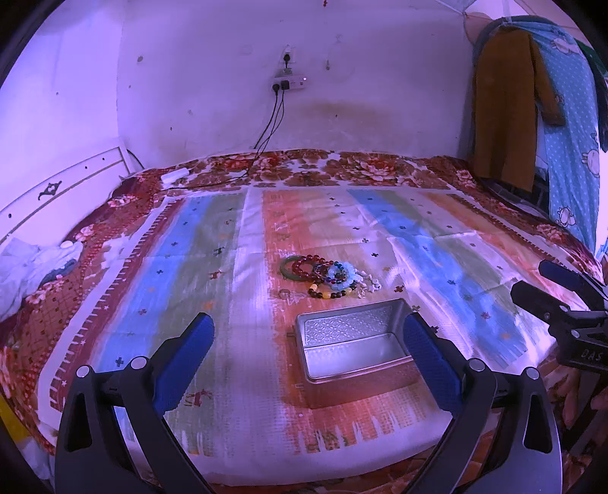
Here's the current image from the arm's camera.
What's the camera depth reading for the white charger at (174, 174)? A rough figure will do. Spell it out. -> ninety-six centimetres
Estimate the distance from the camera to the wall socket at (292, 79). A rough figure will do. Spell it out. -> ninety centimetres
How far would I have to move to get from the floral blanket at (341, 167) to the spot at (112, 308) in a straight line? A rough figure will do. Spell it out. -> one hundred five centimetres
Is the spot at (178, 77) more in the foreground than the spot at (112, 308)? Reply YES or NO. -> NO
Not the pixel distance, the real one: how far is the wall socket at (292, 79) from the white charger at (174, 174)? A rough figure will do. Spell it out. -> seventy-four centimetres
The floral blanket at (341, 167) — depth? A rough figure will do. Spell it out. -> one hundred six centimetres
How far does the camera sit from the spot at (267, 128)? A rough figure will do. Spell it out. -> one hundred five centimetres
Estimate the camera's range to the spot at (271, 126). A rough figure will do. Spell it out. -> one hundred five centimetres
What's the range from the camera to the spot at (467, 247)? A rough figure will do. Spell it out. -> fifty-three centimetres
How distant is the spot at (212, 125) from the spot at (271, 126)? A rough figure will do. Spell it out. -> thirty-one centimetres
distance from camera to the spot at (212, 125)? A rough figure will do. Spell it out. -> one hundred centimetres
